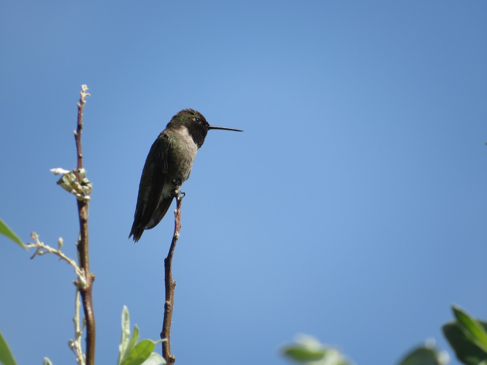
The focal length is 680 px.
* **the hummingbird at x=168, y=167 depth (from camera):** 13.9 in
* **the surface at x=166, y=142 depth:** 14.0 in
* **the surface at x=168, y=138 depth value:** 14.1 in
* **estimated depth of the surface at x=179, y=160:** 14.0 in
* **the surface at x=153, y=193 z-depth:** 13.8 in
